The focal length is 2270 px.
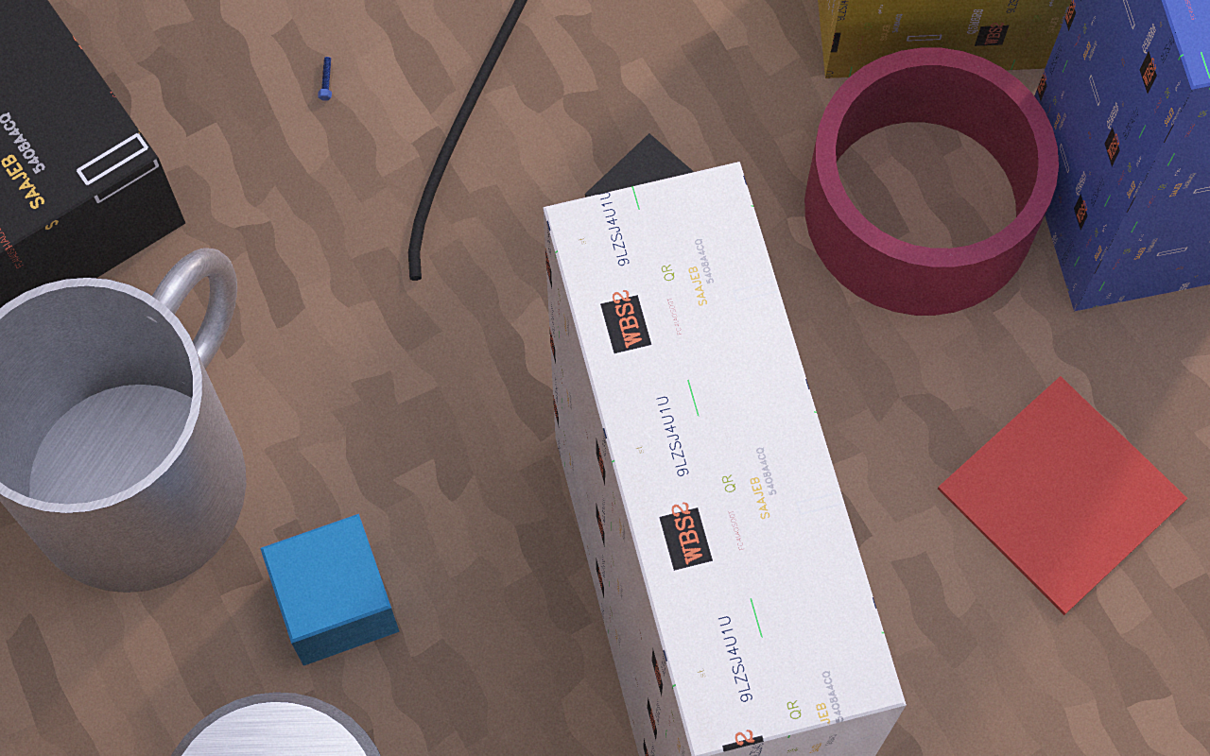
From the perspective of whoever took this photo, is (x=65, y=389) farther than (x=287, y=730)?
Yes

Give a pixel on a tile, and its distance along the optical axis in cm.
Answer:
(1062,494), 85.0 cm

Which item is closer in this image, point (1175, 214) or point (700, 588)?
point (700, 588)

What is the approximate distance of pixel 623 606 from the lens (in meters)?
0.720

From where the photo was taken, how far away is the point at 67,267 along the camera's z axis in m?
0.860

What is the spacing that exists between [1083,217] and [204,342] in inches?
12.98

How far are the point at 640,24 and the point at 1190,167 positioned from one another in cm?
25.2

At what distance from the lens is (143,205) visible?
856 millimetres

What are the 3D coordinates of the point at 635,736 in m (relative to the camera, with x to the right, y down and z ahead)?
(0.011, 0.128, 0.810)

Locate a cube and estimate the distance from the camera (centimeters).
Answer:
(329, 590), 80.1 centimeters

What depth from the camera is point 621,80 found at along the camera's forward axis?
0.912 metres

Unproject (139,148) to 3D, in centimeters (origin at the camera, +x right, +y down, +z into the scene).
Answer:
(-17.1, -8.4, 83.4)

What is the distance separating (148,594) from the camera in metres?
0.838

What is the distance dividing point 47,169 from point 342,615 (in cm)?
19.8

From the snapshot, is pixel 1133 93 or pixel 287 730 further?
pixel 1133 93

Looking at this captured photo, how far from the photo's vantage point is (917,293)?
0.857 meters

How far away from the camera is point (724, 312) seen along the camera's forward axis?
649 mm

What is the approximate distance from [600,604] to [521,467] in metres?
0.064

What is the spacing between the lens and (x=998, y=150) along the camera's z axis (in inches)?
35.19
